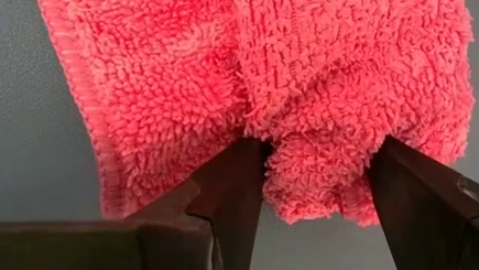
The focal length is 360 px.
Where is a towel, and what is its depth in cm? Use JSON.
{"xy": [256, 15], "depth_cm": 9.4}
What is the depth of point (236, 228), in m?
0.074
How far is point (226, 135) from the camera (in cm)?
10.1
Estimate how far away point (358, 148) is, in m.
0.095
